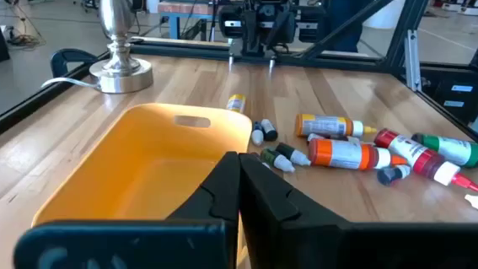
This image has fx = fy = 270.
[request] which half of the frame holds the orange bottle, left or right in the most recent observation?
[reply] right
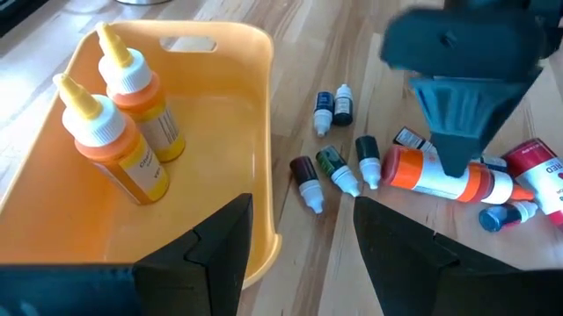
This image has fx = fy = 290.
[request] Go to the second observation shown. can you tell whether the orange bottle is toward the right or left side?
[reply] left
